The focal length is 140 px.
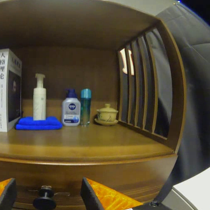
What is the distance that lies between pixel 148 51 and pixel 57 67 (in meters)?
0.345

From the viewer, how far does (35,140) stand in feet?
0.784

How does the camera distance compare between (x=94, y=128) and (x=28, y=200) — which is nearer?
(x=28, y=200)

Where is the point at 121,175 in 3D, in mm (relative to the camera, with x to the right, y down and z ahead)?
(39, 130, 202)

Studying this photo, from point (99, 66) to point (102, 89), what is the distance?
4.41 inches

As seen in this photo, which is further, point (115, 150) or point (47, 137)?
point (47, 137)

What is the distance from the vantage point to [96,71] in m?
0.555

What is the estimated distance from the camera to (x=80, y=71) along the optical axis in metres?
0.534

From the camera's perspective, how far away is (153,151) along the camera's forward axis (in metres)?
0.251

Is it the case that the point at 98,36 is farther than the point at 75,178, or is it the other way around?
the point at 98,36

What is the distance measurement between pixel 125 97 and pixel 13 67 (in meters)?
0.412

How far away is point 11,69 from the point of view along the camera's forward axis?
0.300 m

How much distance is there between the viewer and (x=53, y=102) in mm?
497

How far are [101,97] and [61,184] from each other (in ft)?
1.409

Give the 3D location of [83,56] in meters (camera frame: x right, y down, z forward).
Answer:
(-0.071, -0.233, 0.541)

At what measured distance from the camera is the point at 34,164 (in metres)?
0.156

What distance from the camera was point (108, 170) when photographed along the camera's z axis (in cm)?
19.3
